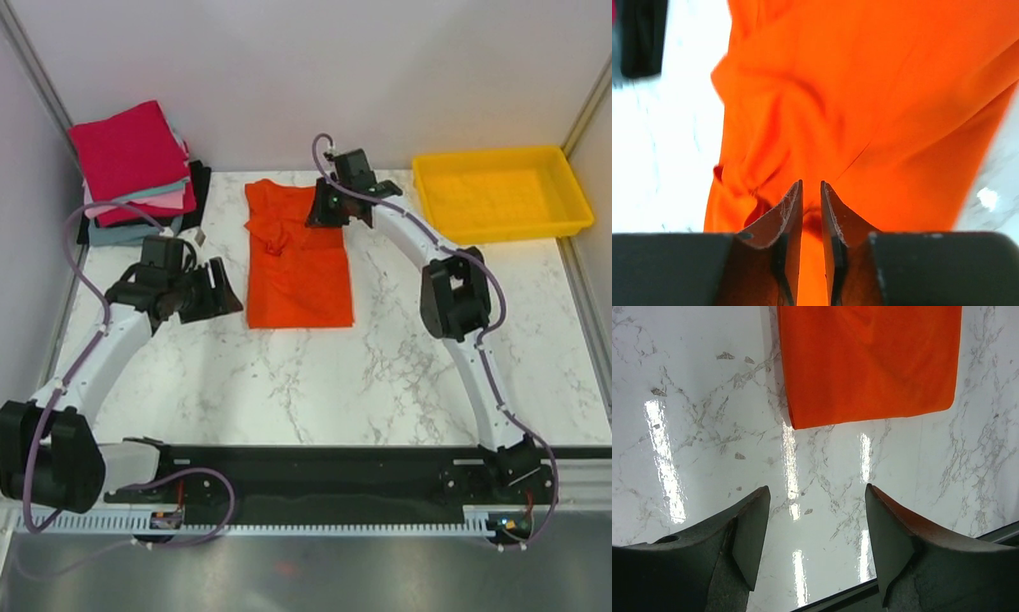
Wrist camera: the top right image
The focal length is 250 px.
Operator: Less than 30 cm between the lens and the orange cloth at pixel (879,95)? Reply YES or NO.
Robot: YES
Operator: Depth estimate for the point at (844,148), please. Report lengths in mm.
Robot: The depth is 181 mm.
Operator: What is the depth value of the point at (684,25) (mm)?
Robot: Approximately 271 mm.
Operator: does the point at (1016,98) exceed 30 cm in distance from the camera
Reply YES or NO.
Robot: NO
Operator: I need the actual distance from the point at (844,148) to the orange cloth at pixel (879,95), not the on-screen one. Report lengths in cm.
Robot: The distance is about 4.4 cm.
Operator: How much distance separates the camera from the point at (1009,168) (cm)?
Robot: It's roughly 14.6 cm from the lens.
